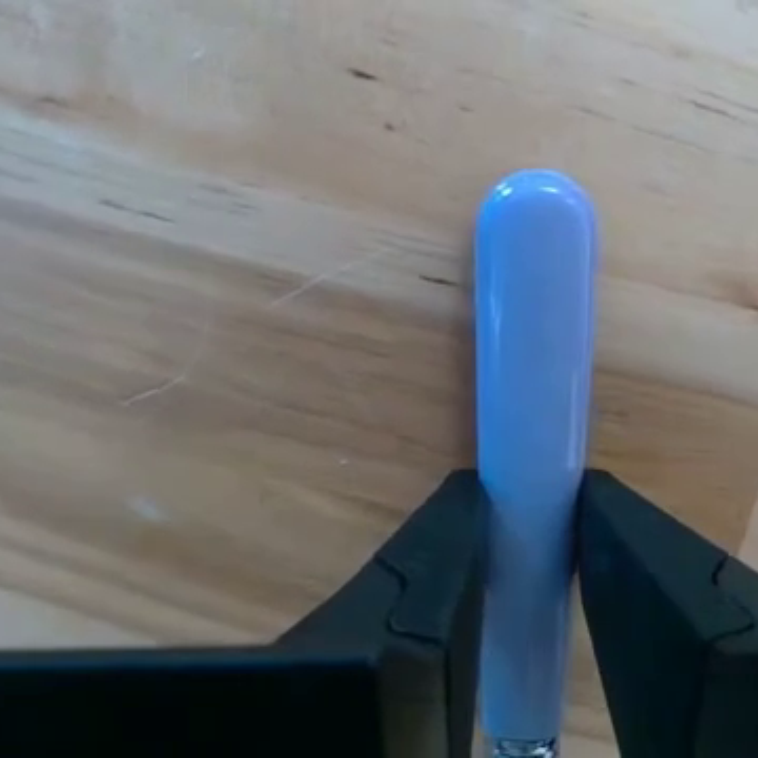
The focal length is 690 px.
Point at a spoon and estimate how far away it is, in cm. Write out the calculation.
Pixel: (531, 380)
Edges: (477, 461), (585, 465)
Apparent size = √((585 - 477)² + (465 - 461)²) = 108 px
True size ≈ 1.6 cm
Distance from the camera = focal length · true size / apparent size = 690 · 1.6 / 108 = 10.2 cm
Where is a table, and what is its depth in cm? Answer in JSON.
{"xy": [102, 316], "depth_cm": 10.6}
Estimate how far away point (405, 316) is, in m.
0.110
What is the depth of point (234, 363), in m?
0.109
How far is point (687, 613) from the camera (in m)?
0.063
